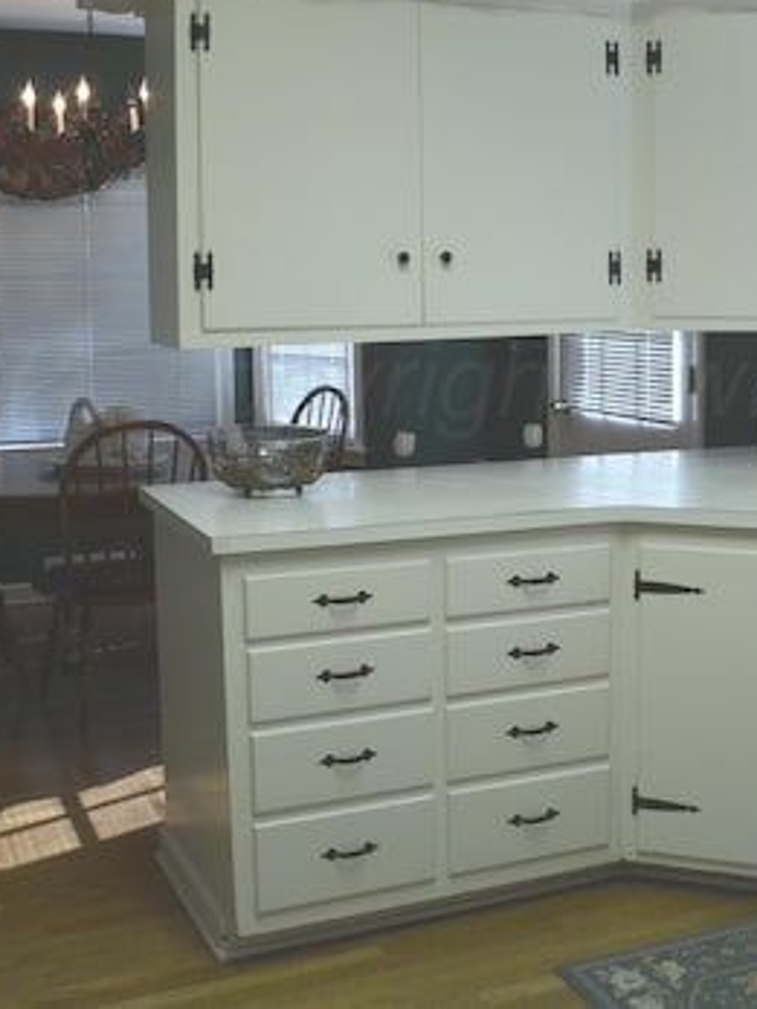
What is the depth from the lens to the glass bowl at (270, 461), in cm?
327.4
